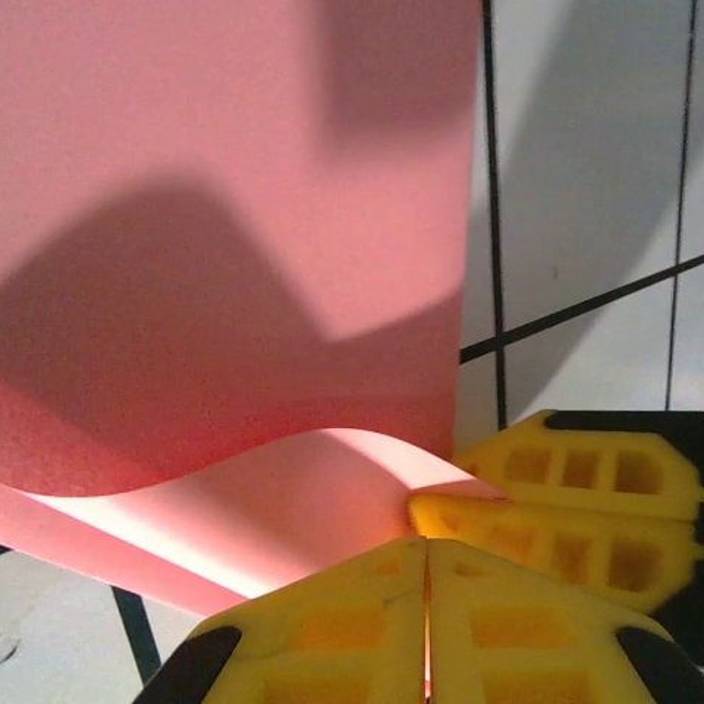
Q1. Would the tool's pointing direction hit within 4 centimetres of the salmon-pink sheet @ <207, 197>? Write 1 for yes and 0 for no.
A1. 0

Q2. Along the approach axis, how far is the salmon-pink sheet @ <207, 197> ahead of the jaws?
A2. 30 millimetres.

